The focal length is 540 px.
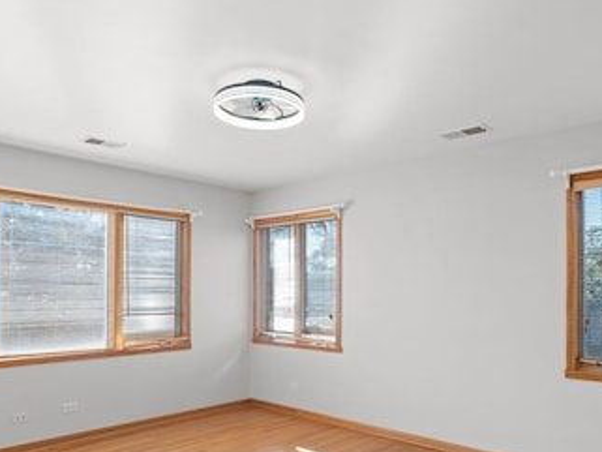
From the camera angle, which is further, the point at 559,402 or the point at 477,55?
the point at 559,402

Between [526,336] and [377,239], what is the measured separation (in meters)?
1.65

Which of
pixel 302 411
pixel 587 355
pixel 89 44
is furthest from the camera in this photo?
pixel 302 411

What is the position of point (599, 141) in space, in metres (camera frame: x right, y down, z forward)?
(2.10, -0.58, 3.83)

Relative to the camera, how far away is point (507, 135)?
4.18 meters

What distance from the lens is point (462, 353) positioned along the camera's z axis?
14.3ft

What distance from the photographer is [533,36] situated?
2.62 metres

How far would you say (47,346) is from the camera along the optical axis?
4.69 m

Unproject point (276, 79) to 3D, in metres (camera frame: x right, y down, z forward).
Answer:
(-0.13, -0.80, 3.13)

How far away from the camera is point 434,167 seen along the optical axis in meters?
4.76

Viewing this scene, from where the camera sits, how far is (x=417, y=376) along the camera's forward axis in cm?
464

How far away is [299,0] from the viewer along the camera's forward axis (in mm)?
2339

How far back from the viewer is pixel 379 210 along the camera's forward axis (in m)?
5.14

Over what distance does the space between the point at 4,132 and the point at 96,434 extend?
2.66 meters

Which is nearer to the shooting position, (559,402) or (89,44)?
(89,44)

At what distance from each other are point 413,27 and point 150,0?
1.14 m

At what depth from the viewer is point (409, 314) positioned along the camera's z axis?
4779 mm

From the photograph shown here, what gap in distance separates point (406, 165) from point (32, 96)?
3025mm

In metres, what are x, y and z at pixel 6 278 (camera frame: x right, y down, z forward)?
(-2.43, 0.45, 4.50)

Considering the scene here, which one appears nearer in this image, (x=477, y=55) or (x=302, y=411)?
(x=477, y=55)

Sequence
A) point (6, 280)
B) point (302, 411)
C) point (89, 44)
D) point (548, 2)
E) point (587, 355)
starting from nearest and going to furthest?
point (548, 2), point (89, 44), point (587, 355), point (6, 280), point (302, 411)

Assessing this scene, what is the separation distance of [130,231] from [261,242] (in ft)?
5.06

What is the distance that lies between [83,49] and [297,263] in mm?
3528
